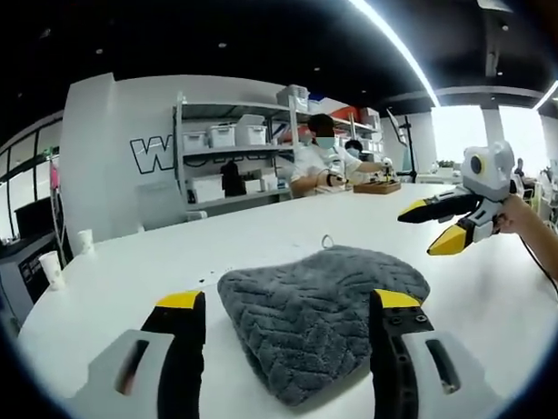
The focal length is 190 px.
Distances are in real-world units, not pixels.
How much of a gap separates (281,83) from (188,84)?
1.646 metres

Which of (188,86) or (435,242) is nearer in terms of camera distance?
(435,242)

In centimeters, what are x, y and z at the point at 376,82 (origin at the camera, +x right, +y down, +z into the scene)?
(197.1, -260.6, 292.0)

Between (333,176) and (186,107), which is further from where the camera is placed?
(186,107)

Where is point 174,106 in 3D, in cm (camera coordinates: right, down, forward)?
(-142.1, -138.2, 205.9)

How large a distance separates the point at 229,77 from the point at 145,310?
3.201 metres

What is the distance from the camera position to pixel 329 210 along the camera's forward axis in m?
0.783

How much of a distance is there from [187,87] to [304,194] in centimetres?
233.2

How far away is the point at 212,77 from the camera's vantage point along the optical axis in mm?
2294

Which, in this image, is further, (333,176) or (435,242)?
(333,176)

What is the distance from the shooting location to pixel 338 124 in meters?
3.200

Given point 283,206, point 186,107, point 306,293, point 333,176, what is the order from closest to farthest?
point 306,293
point 283,206
point 333,176
point 186,107

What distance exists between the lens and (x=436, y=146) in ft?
12.019

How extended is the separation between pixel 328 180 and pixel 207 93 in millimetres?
2295

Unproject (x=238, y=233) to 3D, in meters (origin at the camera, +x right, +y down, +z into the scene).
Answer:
(-0.127, 0.074, 0.594)

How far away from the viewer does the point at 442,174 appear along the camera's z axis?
2.285m

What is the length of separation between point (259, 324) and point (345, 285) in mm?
92

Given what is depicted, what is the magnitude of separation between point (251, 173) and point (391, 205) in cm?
234.8

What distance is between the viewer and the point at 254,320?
0.457 feet

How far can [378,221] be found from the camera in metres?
0.546

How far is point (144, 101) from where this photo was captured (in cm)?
179.1

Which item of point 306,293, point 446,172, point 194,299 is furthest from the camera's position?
point 446,172

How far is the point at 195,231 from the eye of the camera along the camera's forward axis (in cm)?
66.8
